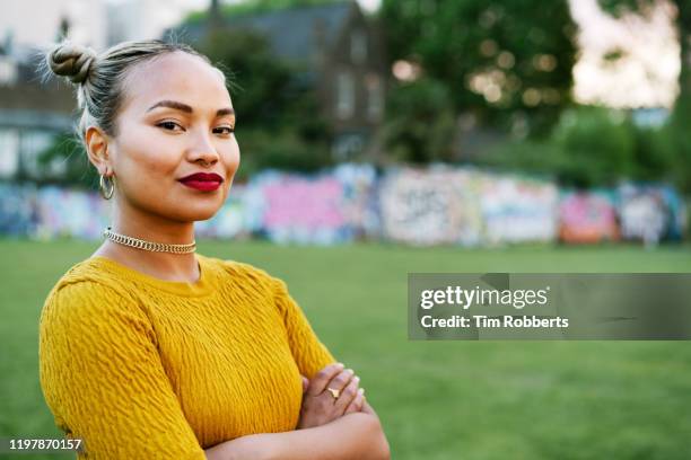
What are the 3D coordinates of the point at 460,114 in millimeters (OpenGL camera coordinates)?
(6095, 6155, -43406)

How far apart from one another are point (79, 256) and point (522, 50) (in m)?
28.2

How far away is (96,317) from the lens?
1510 mm

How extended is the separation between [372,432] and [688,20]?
91.8 feet

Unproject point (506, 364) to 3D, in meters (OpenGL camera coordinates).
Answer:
(1.53, -1.28, -7.76)

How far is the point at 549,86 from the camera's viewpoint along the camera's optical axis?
41938mm

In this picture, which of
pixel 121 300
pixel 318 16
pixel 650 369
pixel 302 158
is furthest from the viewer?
pixel 318 16

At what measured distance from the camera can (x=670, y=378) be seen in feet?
23.7

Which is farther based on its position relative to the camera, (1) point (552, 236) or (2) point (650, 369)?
(1) point (552, 236)

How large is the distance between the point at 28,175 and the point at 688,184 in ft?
74.3

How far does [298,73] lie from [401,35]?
9.84 m

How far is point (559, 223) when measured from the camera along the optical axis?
96.1 feet

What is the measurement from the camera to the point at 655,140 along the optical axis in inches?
1318

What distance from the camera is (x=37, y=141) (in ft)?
96.6

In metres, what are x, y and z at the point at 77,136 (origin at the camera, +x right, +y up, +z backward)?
(-0.64, 0.22, -1.96)

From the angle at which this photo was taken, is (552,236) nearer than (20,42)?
No

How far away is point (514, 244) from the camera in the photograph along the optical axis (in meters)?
28.3

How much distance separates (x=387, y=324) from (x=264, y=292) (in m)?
7.95

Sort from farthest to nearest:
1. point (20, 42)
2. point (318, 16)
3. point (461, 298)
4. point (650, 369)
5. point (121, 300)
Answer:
point (318, 16)
point (20, 42)
point (650, 369)
point (461, 298)
point (121, 300)

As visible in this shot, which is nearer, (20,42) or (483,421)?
(483,421)

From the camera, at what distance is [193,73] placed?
168 centimetres

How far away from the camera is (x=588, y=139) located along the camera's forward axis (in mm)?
32562

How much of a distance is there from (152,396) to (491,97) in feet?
141
